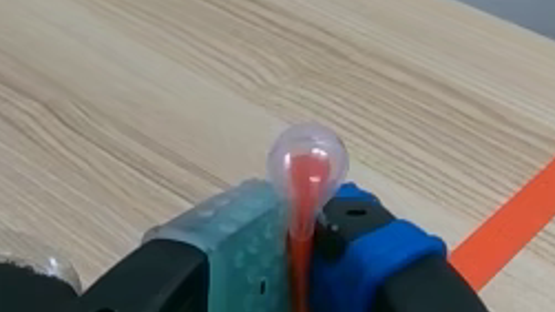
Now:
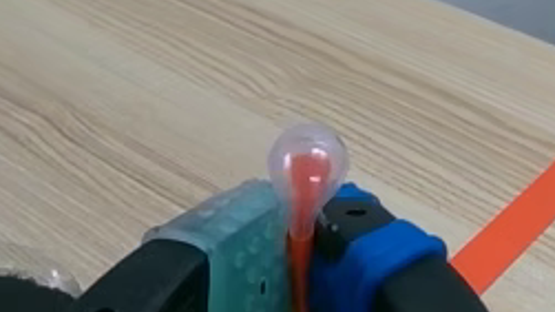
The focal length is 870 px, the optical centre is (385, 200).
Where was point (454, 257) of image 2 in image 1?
[453, 254]
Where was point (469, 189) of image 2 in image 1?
[470, 183]
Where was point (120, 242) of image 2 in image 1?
[118, 231]
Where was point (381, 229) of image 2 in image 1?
on the gripper
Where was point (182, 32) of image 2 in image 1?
[183, 21]
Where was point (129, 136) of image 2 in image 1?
[129, 124]
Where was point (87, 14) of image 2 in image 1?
[88, 2]
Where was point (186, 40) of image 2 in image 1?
[187, 30]
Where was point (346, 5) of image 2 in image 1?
out of view
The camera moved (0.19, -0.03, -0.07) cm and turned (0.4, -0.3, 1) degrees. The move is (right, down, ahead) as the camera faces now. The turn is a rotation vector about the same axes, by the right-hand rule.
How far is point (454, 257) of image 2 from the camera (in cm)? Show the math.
Same point in image 1: (453, 254)
Lens distortion: small
Corrected for the turn = (453, 254) rotated by (-0.4, 0.3, -1) degrees = (459, 259)
Disparity in x = 459 - 454 = 5 px, too small to triangulate
Depth ≈ 34.6 cm
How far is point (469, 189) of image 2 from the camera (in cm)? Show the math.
Same point in image 1: (470, 183)
Lens distortion: small
Corrected for the turn = (470, 183) rotated by (-0.4, 0.3, -1) degrees = (474, 188)
Disparity in x = 474 - 469 = 5 px, too small to triangulate
Depth ≈ 37.8 cm
